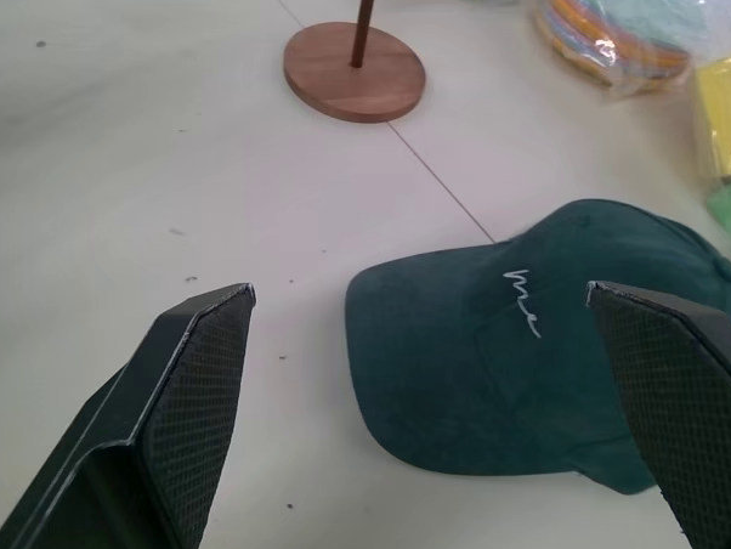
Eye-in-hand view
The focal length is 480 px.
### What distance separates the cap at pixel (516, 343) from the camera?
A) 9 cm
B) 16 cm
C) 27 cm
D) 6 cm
C) 27 cm

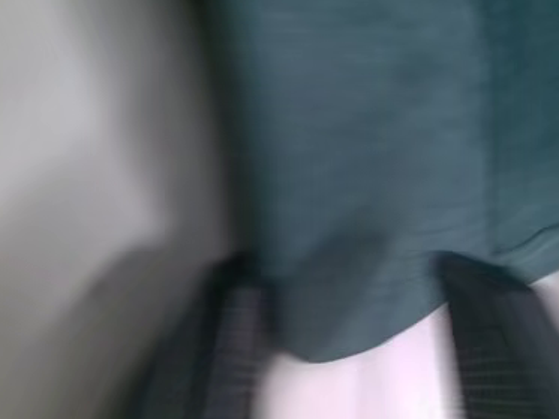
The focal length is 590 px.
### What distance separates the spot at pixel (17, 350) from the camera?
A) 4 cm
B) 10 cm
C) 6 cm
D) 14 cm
C) 6 cm

